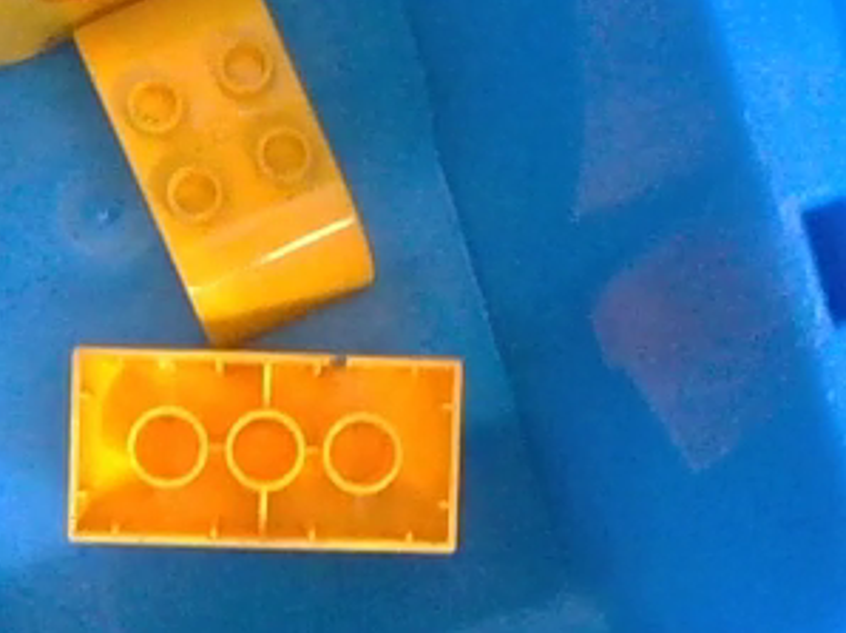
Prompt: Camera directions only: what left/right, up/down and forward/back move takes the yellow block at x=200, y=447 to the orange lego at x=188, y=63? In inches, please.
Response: left by 0.1, up by 2.6 and forward by 0.3

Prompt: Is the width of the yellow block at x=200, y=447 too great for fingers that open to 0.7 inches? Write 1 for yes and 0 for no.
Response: 1

